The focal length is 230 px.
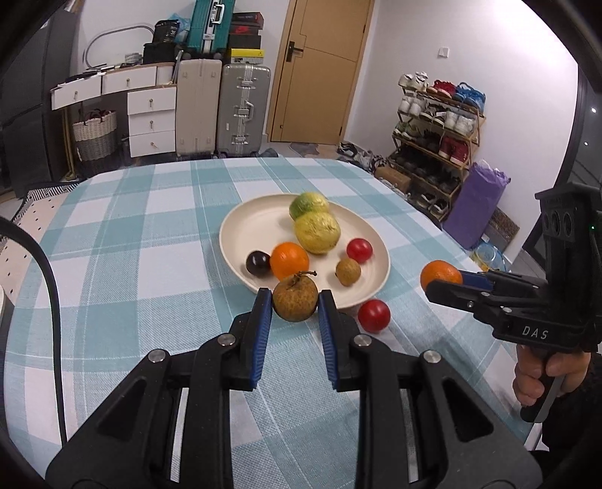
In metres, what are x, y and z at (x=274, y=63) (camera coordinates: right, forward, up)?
(-0.183, 1.683, 1.576)

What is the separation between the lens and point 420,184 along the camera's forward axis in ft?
5.111

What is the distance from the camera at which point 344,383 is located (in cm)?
6.6

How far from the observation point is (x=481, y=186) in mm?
1061

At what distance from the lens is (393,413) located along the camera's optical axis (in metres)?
0.044

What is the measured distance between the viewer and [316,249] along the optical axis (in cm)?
25.6

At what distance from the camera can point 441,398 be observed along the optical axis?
0.149ft

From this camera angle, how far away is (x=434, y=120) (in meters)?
1.235

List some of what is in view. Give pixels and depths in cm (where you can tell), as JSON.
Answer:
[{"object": "red tomato", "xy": [359, 250], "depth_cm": 26.3}, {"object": "dark plum", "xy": [258, 263], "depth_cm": 22.1}, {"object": "cream plate", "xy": [241, 229], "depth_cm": 27.9}, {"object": "shoe rack", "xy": [437, 131], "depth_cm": 138.4}, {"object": "small brown longan", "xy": [348, 271], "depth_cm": 23.0}, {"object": "stem", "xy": [301, 274]}]

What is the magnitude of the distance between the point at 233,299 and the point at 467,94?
1753 millimetres

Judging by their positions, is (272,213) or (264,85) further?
(264,85)

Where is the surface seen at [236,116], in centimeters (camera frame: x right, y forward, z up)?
(-40.7, 143.7, 83.7)

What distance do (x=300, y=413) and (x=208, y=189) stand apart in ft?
1.134

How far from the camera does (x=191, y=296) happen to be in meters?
0.201

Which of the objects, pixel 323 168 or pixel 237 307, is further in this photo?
pixel 323 168

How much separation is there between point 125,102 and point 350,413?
1.887 m

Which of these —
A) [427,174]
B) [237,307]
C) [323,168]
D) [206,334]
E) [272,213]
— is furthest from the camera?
[427,174]

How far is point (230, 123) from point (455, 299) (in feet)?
5.480
